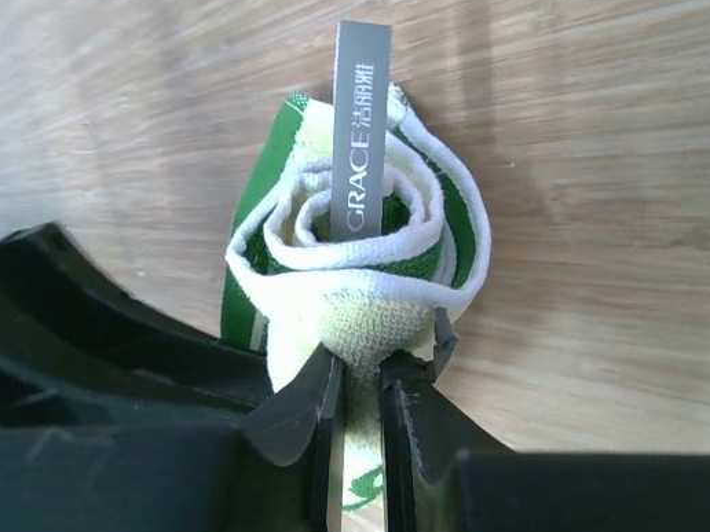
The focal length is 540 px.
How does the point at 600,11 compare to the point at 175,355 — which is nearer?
the point at 600,11

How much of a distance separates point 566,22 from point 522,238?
0.189ft

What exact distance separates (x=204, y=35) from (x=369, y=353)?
183 millimetres

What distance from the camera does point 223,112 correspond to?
24.7 cm

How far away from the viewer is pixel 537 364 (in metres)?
0.164

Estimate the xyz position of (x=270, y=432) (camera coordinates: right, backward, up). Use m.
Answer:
(-0.013, -0.084, -0.026)

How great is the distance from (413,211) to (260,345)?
3.93 inches

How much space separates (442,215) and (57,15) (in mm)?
327

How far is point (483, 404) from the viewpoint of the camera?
18.2 centimetres

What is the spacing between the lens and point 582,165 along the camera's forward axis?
0.457 feet

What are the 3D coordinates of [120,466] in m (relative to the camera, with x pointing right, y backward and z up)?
(-0.015, -0.034, -0.013)

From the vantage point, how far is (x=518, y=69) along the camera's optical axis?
14.6 cm

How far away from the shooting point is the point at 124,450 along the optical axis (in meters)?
0.035

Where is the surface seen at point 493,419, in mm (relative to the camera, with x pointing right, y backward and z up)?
(47, -181, -53)

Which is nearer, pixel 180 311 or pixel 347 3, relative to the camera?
pixel 347 3

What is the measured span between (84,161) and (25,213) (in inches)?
7.24

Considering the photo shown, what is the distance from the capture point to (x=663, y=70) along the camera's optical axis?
0.397ft

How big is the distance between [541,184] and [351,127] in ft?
0.186

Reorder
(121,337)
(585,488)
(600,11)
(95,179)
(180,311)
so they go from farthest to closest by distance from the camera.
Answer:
(95,179), (180,311), (121,337), (600,11), (585,488)

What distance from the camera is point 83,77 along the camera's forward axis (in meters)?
0.342

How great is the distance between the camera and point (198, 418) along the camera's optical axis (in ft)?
0.576

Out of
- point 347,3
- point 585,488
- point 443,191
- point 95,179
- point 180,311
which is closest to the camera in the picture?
point 585,488

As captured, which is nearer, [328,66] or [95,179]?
[328,66]
